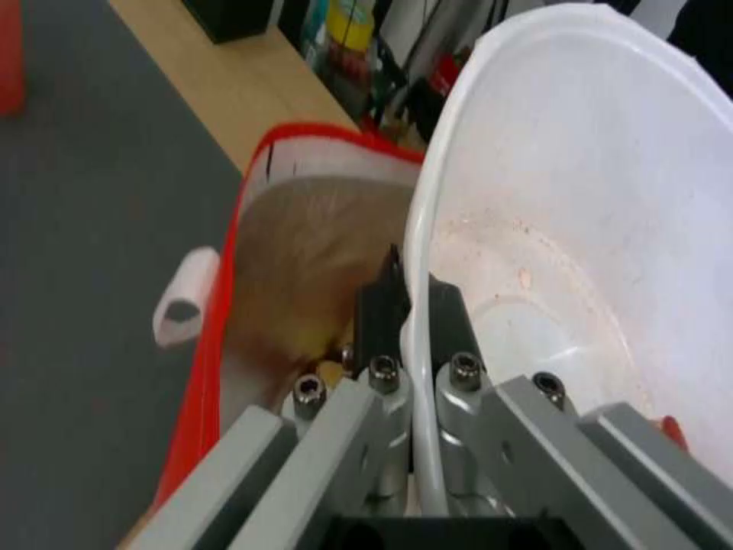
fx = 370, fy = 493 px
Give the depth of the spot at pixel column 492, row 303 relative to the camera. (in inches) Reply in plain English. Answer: In this image, the depth of the spot at pixel column 492, row 303 is roughly 7.9 in.
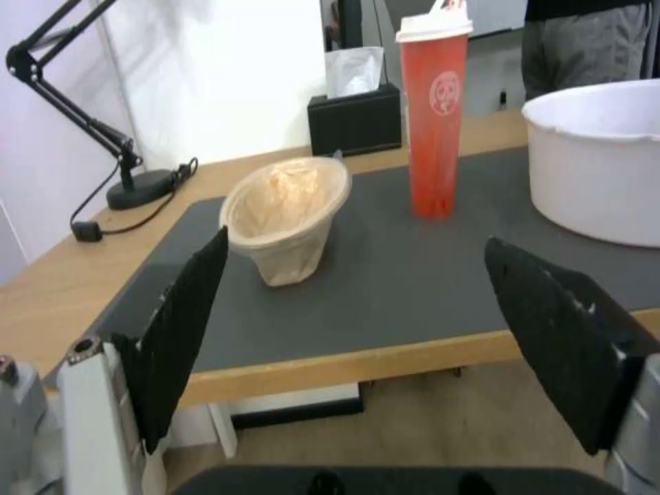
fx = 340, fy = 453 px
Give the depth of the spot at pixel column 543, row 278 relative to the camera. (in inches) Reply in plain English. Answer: In this image, the depth of the spot at pixel column 543, row 278 is roughly 3.8 in.
